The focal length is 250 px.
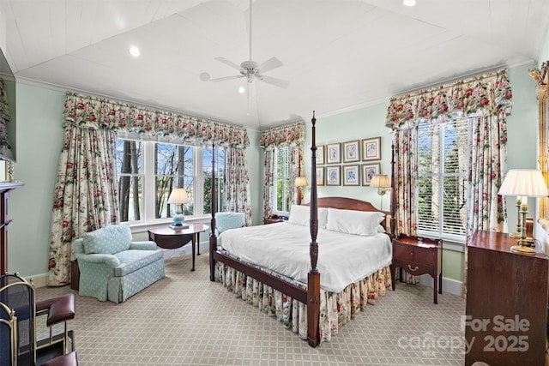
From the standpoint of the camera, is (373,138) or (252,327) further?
(373,138)

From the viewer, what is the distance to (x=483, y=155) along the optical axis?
10.2 ft

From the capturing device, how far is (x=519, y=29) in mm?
2344

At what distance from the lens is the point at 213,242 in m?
3.75

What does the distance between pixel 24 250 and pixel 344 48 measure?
204 inches

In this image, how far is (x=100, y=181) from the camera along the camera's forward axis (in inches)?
152

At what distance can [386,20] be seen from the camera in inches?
108

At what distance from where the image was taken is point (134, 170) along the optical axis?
4.60 m

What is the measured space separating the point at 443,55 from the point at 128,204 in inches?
212

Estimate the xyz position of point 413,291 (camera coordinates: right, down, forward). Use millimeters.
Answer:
(1937, 1511, 3455)

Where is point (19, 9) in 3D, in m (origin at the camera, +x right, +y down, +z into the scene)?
(-2.15, -1.46, 2.08)

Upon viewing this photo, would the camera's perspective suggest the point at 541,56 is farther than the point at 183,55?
No

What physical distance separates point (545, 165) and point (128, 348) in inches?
164

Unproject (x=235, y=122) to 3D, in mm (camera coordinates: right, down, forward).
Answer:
(-908, -1416, 5746)

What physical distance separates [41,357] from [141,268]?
190 cm

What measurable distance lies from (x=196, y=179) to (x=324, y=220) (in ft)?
9.48

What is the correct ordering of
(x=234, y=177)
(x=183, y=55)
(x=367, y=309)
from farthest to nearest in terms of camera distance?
(x=234, y=177), (x=183, y=55), (x=367, y=309)

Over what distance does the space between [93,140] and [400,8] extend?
14.5ft

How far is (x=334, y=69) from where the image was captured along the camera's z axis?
12.3 feet

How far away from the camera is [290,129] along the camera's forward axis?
5559 millimetres

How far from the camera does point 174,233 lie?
4.04 metres

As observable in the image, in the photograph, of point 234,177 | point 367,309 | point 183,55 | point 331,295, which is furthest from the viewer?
point 234,177

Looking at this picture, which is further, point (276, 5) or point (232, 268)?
point (232, 268)
